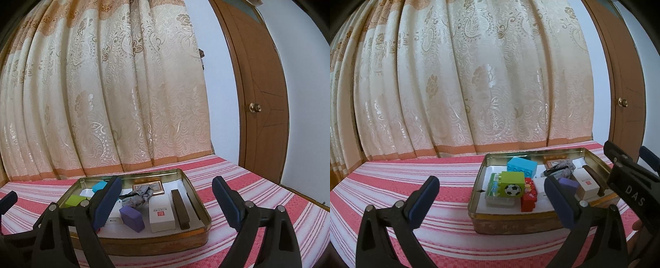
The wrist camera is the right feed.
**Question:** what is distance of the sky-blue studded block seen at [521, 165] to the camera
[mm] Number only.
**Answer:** 280

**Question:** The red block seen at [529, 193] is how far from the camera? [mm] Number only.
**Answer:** 188

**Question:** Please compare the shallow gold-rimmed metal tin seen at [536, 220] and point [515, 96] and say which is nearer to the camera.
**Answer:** shallow gold-rimmed metal tin seen at [536, 220]

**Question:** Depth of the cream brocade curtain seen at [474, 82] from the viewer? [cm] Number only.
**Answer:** 37.6

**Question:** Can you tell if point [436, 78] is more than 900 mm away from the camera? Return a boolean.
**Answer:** False

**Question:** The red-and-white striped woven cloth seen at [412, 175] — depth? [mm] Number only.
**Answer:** 330

